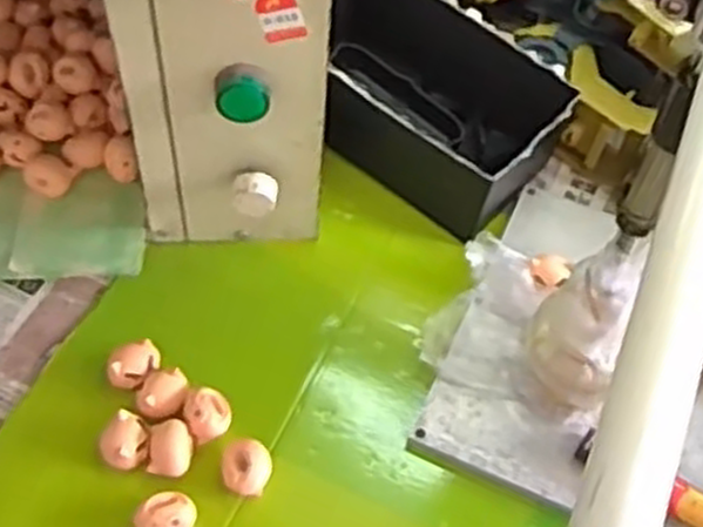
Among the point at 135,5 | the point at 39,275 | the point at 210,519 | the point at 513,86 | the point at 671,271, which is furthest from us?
the point at 513,86

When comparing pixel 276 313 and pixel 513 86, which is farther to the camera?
pixel 513 86

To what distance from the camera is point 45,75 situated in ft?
1.995

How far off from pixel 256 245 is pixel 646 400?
15.12 inches

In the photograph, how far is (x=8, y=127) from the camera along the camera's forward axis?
0.600 meters

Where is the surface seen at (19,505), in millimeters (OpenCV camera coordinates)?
(-176, 128, 486)

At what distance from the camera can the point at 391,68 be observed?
638 mm

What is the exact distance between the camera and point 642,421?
0.725 ft

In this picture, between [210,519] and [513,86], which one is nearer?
[210,519]

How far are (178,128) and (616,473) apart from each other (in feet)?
1.112

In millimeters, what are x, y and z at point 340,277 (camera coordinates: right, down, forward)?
(-7, 9, 578)

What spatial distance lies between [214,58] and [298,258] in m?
0.161

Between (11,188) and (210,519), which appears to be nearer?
(210,519)

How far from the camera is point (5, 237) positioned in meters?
0.564

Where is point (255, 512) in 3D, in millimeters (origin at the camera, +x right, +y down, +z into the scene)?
(-52, 134, 494)

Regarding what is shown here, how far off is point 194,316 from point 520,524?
223 millimetres

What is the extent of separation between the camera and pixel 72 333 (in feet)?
1.794

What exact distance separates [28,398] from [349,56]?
12.04 inches

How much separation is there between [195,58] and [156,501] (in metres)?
0.225

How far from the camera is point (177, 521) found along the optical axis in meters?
0.469

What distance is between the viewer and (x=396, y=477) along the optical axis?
0.509 m

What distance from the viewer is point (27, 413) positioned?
518 mm

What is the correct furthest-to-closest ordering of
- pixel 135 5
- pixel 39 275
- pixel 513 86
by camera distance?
pixel 513 86 → pixel 39 275 → pixel 135 5
